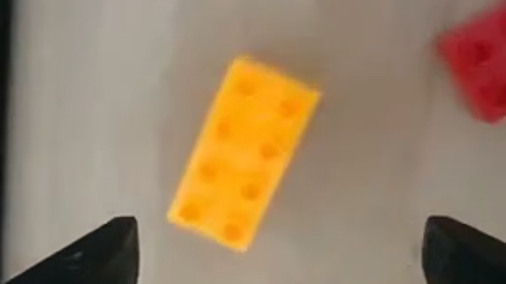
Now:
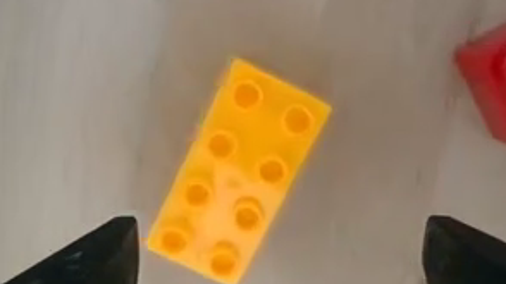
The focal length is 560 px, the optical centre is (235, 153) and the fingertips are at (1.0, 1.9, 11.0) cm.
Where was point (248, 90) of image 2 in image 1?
[247, 84]
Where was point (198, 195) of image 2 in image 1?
[209, 173]
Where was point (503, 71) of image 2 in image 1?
[469, 56]
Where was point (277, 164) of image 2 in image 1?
[273, 145]
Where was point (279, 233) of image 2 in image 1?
[281, 202]
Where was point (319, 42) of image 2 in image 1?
[311, 35]
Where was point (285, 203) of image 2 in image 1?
[284, 175]
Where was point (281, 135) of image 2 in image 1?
[275, 120]
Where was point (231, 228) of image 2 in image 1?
[238, 199]
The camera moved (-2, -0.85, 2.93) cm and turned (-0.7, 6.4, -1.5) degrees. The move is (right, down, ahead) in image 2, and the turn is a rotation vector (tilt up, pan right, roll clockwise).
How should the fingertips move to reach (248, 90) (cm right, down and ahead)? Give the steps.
In image 1: (247, 84)
Lens distortion: small
With the camera's turn undone = (247, 84) rotated by (0.7, -6.4, 1.5) degrees = (186, 76)
Parallax in x = 186 - 248 = -62 px
Pixels from centre = 186 - 235 = -49 px
Depth = (focal length · move right - pixels from centre · move ahead) / parallax = (560 · (-2) - (-49) · 2.93) / (-62) = (-1120 - (-143.57)) / (-62) = -976.43 / (-62) = 15.7 cm
Right of the camera = (x - centre x) · depth / focal length = (248 - 235) · 15.7 / 560 = 0.4 cm
Down from the camera = (y - centre y) · depth / focal length = (90 - 153) · 15.7 / 560 = -1.8 cm
Offset = (right, down, depth) - fingertips = (0.4, -1.8, 15.7) - (1.0, 1.9, 11.0) = (-0.6, -3.7, 4.7) cm
Between the fingers? no
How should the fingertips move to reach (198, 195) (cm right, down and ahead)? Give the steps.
In image 1: (209, 173)
Lens distortion: small
With the camera's turn undone = (209, 173) rotated by (0.7, -6.4, 1.5) degrees = (145, 165)
Parallax in x = 145 - 198 = -53 px
Pixels from centre = 145 - 235 = -90 px
Depth = (focal length · move right - pixels from centre · move ahead) / parallax = (560 · (-2) - (-90) · 2.93) / (-53) = (-1120 - (-263.7)) / (-53) = -856.3 / (-53) = 16.2 cm
Right of the camera = (x - centre x) · depth / focal length = (198 - 235) · 16.2 / 560 = -1.1 cm
Down from the camera = (y - centre y) · depth / focal length = (195 - 153) · 16.2 / 560 = 1.2 cm
Offset = (right, down, depth) - fingertips = (-1.1, 1.2, 16.2) - (1.0, 1.9, 11.0) = (-2.1, -0.7, 5.2) cm
Between the fingers? no
